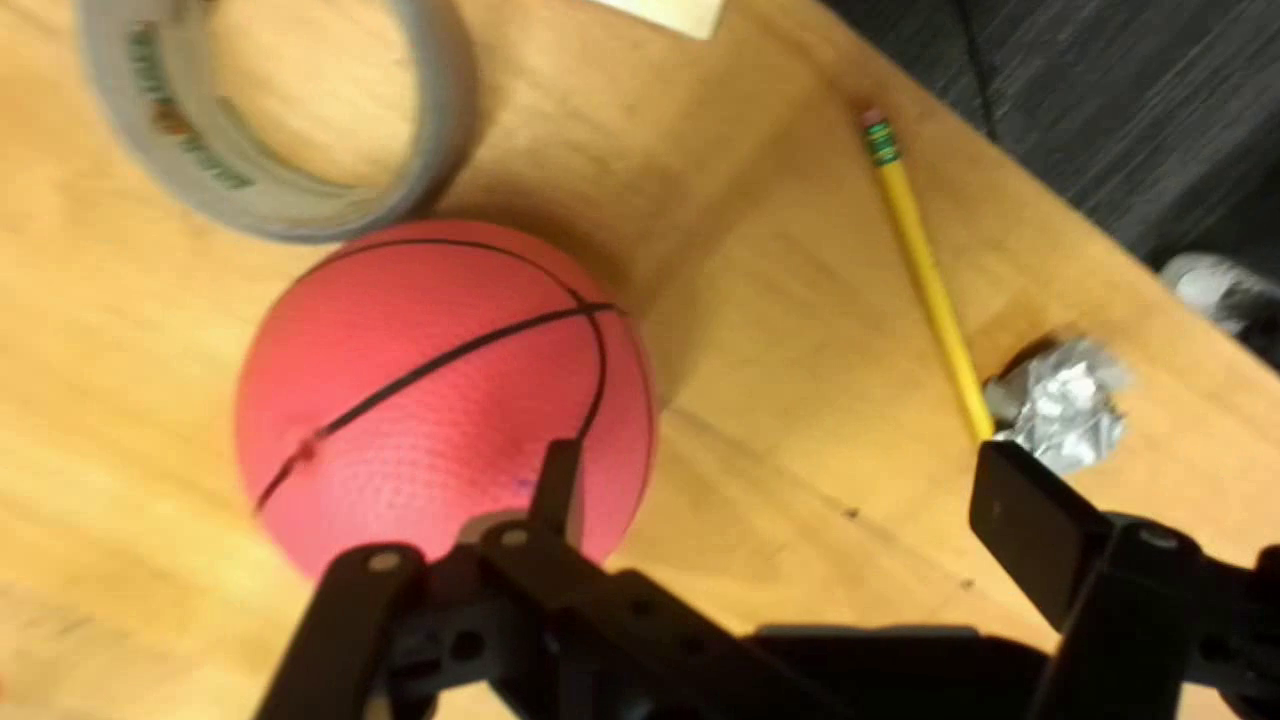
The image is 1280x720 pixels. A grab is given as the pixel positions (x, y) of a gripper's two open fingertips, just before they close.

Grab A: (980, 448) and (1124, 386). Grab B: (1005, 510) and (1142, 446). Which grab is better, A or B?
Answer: A

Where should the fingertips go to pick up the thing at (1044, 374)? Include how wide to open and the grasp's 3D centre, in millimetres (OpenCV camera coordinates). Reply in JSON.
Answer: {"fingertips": [[979, 446], [1118, 329]], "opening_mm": 65, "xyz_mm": [154, 10, 280]}

